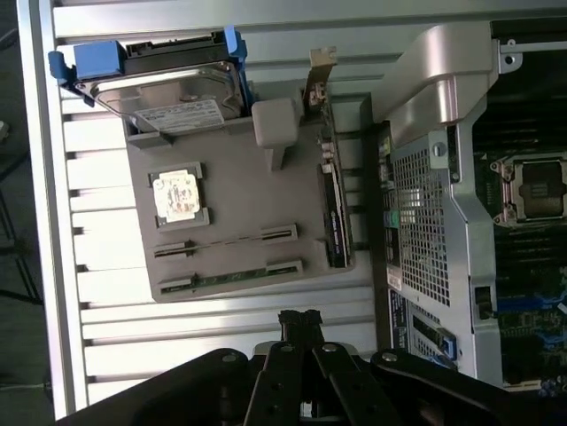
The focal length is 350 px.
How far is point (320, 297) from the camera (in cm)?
37.4
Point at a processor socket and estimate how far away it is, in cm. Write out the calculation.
Location: (534, 179)
Endpoints: (528, 156), (532, 225)
Span in pixels = sqrt((532 - 528)^2 + (225 - 156)^2) = 69 px
True span: about 7.2 cm
Depth = focal length * true span / span in pixels = 350 * 7.2 / 69 = 36.5 cm
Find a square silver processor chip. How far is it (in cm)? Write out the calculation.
Location: (175, 191)
Endpoints: (172, 171), (180, 220)
Span in pixels = sqrt((180 - 172)^2 + (220 - 171)^2) = 50 px
True span: about 4.9 cm
Depth = focal length * true span / span in pixels = 350 * 4.9 / 50 = 34.3 cm
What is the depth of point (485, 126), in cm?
35.6
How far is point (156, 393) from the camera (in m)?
0.082
